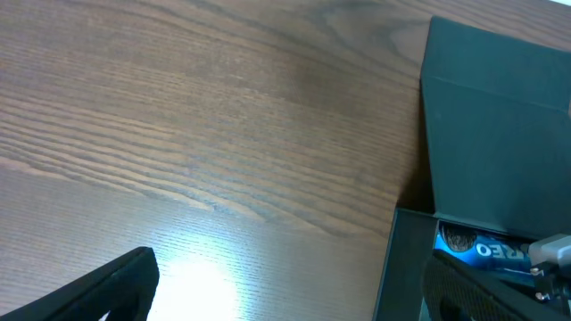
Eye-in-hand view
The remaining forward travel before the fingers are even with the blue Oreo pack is 16.0cm.
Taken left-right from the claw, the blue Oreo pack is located 22.0cm to the right.
